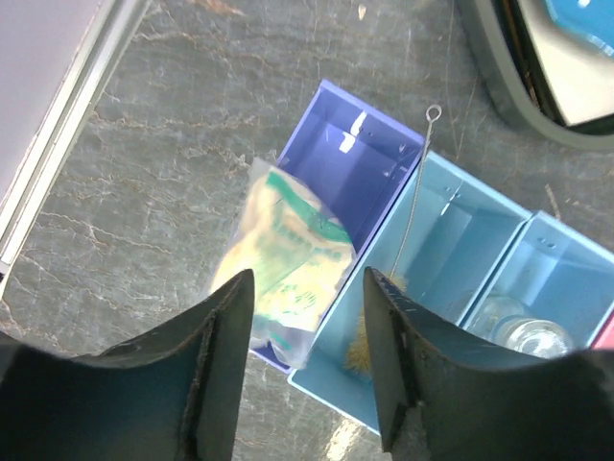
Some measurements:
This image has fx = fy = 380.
Measured left/right from the fingertips, the tan brush at (357, 355) sits 0.036 m to the right.
The approach-axis offset between the TCP and the tan brush at (357, 355) is 0.029 m.
